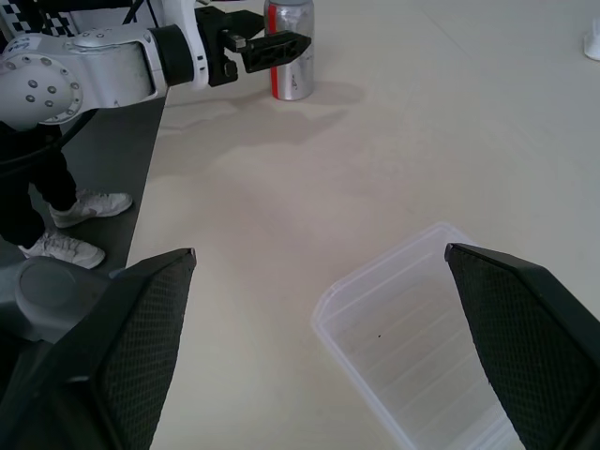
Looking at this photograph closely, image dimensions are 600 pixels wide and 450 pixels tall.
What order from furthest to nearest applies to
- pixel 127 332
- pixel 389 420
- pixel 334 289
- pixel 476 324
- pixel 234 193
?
pixel 234 193, pixel 334 289, pixel 389 420, pixel 476 324, pixel 127 332

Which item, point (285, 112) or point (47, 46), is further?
point (285, 112)

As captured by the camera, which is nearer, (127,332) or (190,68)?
(127,332)

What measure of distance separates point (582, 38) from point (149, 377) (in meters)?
0.669

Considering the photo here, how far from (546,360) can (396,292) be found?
0.594 ft

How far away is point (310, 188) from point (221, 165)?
0.090 meters

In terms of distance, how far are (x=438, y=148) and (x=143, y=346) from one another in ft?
1.110

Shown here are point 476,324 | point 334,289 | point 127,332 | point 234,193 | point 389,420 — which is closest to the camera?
point 127,332

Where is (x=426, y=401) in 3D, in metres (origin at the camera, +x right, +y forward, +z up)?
(0.070, 0.194, -0.095)

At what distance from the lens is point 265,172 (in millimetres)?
336

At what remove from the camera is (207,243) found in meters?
0.281

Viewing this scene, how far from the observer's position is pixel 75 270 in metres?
0.435

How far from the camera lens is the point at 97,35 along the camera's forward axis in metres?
0.281

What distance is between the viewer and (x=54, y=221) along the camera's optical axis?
1237 mm

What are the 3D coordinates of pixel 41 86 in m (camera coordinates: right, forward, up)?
(-0.185, 0.269, 0.100)

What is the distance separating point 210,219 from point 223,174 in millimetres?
57

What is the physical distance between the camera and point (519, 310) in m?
0.072

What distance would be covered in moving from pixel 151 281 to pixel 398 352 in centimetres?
18.0

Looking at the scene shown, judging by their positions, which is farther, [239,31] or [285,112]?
[285,112]

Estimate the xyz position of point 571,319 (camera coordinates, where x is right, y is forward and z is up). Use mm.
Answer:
(47, 63, -17)

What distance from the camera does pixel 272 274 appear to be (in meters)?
0.256

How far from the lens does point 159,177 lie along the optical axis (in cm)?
33.8

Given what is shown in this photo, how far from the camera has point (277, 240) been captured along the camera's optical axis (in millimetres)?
279
